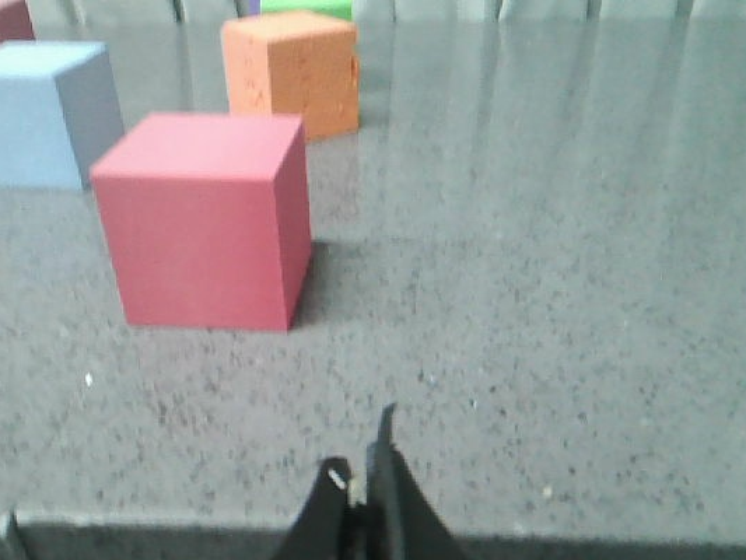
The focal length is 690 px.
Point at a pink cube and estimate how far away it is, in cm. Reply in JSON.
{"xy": [202, 195], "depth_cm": 22.9}
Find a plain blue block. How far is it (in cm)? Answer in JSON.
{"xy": [37, 105], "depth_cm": 34.9}
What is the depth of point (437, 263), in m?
0.29
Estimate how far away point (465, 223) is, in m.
0.33
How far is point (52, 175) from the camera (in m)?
0.37
